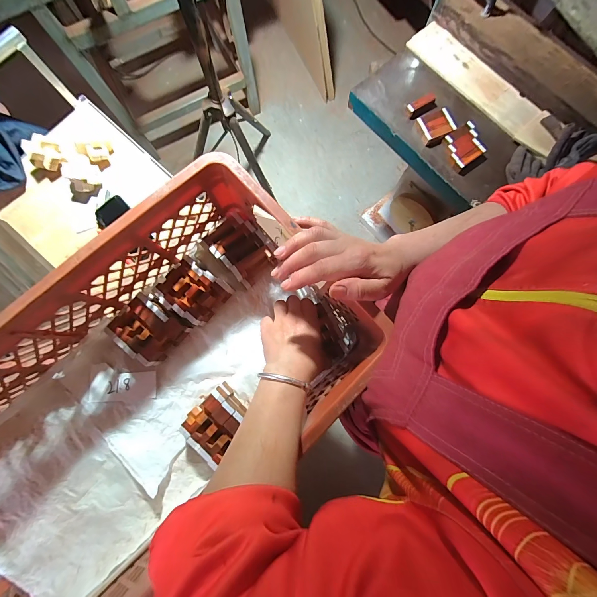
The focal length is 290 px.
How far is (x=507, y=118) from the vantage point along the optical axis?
2.445 feet

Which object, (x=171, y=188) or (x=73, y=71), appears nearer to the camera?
(x=171, y=188)

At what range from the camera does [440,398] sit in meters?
0.210

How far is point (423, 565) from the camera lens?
0.152 m

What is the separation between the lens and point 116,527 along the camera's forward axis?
1.430 feet

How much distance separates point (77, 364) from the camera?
0.464m

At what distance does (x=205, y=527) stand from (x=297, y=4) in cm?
168.3

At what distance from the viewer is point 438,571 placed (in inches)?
5.73

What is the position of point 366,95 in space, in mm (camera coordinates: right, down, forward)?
(178, -533, 760)

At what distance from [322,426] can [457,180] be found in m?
0.703

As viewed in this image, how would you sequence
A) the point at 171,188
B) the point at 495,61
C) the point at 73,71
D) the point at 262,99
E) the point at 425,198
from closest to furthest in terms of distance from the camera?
the point at 171,188 < the point at 495,61 < the point at 425,198 < the point at 73,71 < the point at 262,99

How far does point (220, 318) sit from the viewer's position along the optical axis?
479mm

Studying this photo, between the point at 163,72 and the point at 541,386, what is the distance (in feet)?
7.316

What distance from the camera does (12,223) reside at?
0.732 m

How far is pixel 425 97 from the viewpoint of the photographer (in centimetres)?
74.9

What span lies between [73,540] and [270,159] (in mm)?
1619

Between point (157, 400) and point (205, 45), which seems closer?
point (157, 400)

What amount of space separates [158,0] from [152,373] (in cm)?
126.8

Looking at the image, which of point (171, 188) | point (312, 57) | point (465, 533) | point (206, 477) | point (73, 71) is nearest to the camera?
point (465, 533)

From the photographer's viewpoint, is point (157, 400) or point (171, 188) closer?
point (171, 188)

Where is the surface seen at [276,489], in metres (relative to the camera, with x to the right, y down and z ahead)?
(-0.018, 0.162, 0.245)

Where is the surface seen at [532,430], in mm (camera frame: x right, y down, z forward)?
(129, 73, 160)

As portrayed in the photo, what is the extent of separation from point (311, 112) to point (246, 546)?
6.348 feet
